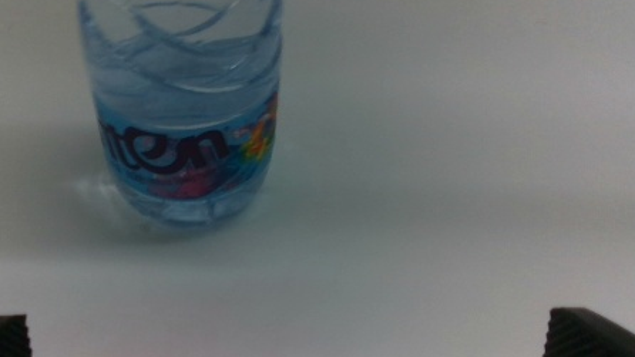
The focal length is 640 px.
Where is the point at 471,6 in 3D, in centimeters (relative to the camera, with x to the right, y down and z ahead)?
(8.4, -9.5, 36.6)

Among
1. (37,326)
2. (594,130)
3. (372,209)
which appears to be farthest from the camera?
(594,130)

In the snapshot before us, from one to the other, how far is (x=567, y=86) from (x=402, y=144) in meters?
0.099

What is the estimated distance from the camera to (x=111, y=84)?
8.07 inches

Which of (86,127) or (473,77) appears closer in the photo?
(86,127)

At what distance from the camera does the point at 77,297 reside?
0.228 meters

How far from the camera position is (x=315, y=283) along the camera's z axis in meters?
0.243

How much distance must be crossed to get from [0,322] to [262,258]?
0.478ft

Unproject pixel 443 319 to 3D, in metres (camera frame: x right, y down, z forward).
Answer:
(0.046, 0.052, 0.241)

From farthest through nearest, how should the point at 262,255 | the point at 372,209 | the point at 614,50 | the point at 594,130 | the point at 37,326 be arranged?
the point at 614,50, the point at 594,130, the point at 372,209, the point at 262,255, the point at 37,326

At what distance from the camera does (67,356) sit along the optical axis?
0.215 m

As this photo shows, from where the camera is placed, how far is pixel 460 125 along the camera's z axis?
307 mm

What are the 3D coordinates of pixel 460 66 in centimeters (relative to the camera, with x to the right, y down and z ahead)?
(7.2, -5.7, 33.4)

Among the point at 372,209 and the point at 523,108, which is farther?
the point at 523,108

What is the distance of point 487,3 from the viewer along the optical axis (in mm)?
369

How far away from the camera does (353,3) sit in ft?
1.169

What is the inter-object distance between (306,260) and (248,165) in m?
0.043

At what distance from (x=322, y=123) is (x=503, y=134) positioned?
0.084 m

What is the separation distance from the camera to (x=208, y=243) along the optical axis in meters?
0.248

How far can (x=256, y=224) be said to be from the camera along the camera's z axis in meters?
0.257

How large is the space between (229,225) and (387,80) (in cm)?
11.7

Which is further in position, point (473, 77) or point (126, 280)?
point (473, 77)

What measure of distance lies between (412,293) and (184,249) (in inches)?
3.47
